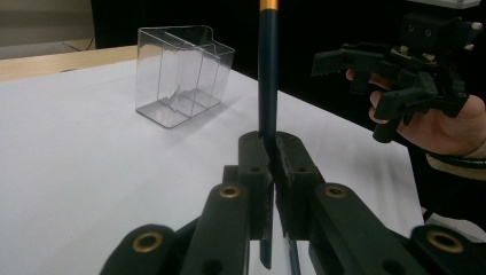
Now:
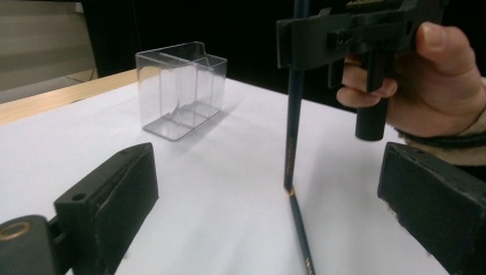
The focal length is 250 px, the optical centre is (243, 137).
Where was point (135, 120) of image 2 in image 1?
[129, 100]
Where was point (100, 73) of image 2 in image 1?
[98, 44]
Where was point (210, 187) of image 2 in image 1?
[201, 183]
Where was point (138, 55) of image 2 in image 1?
[141, 31]
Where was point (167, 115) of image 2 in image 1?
[165, 99]
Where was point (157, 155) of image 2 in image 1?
[148, 141]
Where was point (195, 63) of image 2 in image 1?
[201, 49]
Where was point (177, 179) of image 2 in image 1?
[166, 170]
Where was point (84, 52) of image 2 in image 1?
[84, 19]
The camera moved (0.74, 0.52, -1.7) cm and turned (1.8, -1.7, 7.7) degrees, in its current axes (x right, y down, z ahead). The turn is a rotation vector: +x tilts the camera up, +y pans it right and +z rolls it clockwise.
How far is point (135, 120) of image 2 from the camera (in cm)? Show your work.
In image 1: (129, 100)
Lens distortion: small
With the camera's turn undone = (129, 100) rotated by (-1.8, 1.7, -7.7) degrees = (135, 123)
Disparity in y = 123 − 120 = 3 px, too small to triangulate
Depth by eye ≈ 35.1 cm
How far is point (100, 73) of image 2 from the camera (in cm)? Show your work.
In image 1: (98, 44)
Lens distortion: small
With the camera's turn undone = (98, 44) rotated by (-1.8, 1.7, -7.7) degrees = (99, 73)
Disparity in x = 99 − 100 = -1 px, too small to triangulate
Depth by eye ≈ 121.5 cm
